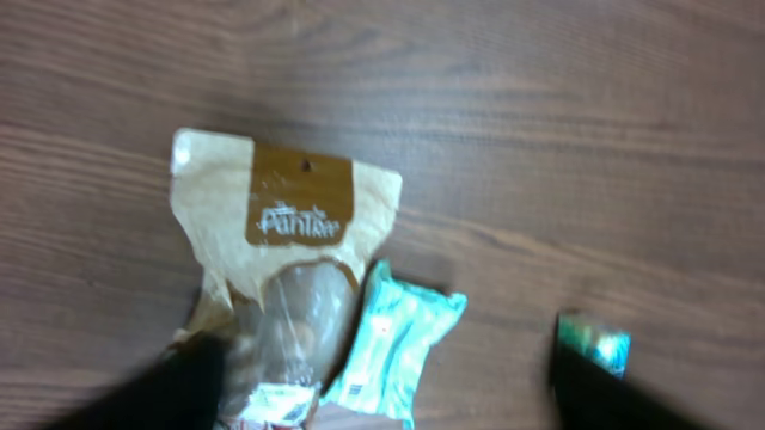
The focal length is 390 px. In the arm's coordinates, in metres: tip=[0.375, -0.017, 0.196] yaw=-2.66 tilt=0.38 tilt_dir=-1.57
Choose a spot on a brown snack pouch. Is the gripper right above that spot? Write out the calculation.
Brown snack pouch: pixel (285, 210)
Spot straight below the gripper: (336, 238)
Error right in the picture: about -0.032 m
Error up in the picture: about 0.020 m
Picture right, in the arm's axes = (cos(yaw), sin(yaw)) = (cos(-2.66), sin(-2.66)) = (-0.886, -0.463)
Picture up, in the arm's axes = (-sin(yaw), cos(yaw)) = (0.463, -0.886)
Move = error right * picture right + error up * picture up = -0.032 * (-0.886, -0.463) + 0.020 * (0.463, -0.886) = (0.038, -0.003) m
Target = tip + move = (0.375, -0.017) + (0.038, -0.003) = (0.413, -0.020) m
Distance to move = sqrt(0.038^2 + (-0.003)^2) = 0.038 m
Lined up (within 0.02 m)? 0.038 >= 0.02, so no
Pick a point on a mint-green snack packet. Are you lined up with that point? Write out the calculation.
Mint-green snack packet: pixel (410, 315)
Spot straight below the gripper: (336, 238)
Error right in the picture: about 0.051 m
Error up in the picture: about -0.057 m
Picture right, in the arm's axes = (cos(yaw), sin(yaw)) = (cos(-2.66), sin(-2.66)) = (-0.886, -0.463)
Picture up, in the arm's axes = (-sin(yaw), cos(yaw)) = (0.463, -0.886)
Move = error right * picture right + error up * picture up = 0.051 * (-0.886, -0.463) + (-0.057) * (0.463, -0.886) = (-0.072, 0.027) m
Target = tip + move = (0.375, -0.017) + (-0.072, 0.027) = (0.303, 0.010) m
Distance to move = sqrt((-0.072)^2 + 0.027^2) = 0.077 m
Lined up (within 0.02 m)? 0.077 >= 0.02, so no
